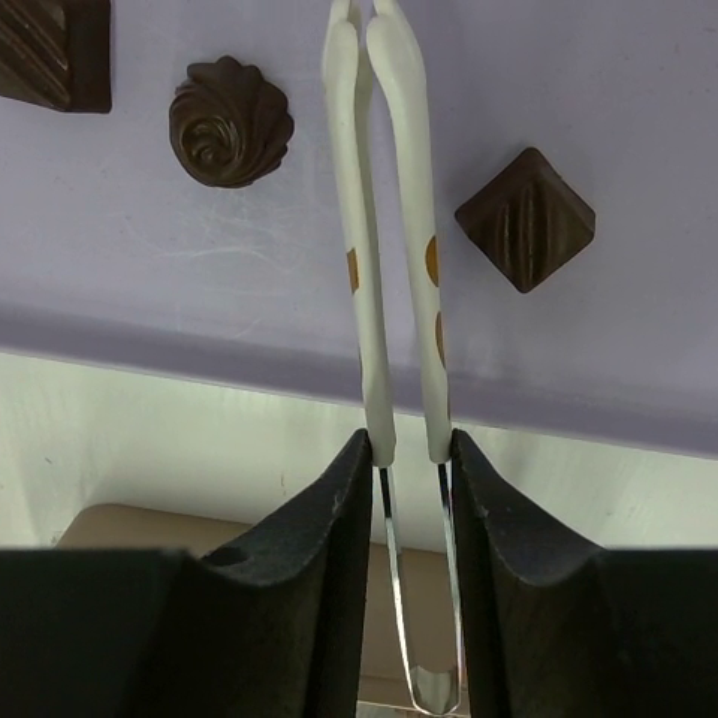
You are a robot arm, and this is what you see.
If this image were displayed mirrored, would the round swirled chocolate at [232, 126] show up on the right or left half?
Right
Which direction of camera yaw, right or left, would take the round swirled chocolate at [232, 126] farther from the middle of the image?
Right
Would lifting the dark square chocolate at [525, 220] straight up in the picture leave it on the right side of the image?
Yes
